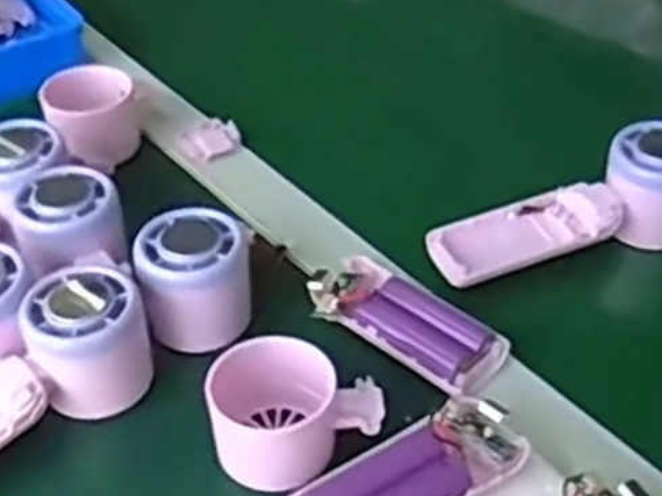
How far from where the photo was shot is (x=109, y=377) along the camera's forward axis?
47.9 cm

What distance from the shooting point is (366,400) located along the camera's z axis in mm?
464

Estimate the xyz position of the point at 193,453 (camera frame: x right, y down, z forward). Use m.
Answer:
(-0.069, 0.103, 0.509)

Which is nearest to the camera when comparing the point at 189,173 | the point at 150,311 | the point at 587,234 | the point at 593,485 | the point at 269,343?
the point at 593,485

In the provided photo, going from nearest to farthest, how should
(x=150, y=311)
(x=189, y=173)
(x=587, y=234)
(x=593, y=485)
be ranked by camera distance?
(x=593, y=485) → (x=150, y=311) → (x=587, y=234) → (x=189, y=173)

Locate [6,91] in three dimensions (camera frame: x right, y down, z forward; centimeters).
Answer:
(-21.9, -10.5, 69.0)

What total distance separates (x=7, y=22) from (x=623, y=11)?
515mm

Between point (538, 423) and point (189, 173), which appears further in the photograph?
point (189, 173)

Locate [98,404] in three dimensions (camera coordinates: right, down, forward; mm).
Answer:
(-111, 75, 485)

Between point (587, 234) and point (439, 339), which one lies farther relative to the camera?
point (587, 234)

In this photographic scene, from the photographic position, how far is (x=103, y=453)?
0.51 metres

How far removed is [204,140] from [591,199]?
24.7cm

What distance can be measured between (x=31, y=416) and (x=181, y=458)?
80mm

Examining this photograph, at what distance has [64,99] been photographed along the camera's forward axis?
25.20 inches

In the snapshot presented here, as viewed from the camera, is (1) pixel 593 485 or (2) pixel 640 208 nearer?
(1) pixel 593 485

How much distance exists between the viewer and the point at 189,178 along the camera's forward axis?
0.64 m

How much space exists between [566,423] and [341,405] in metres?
0.11

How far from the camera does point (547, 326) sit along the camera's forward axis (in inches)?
24.07

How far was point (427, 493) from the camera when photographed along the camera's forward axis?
16.44 inches

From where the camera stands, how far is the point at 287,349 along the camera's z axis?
0.46 m

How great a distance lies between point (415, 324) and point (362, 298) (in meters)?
0.03

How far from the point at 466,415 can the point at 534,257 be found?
0.450ft

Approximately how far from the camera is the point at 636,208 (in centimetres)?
56.4
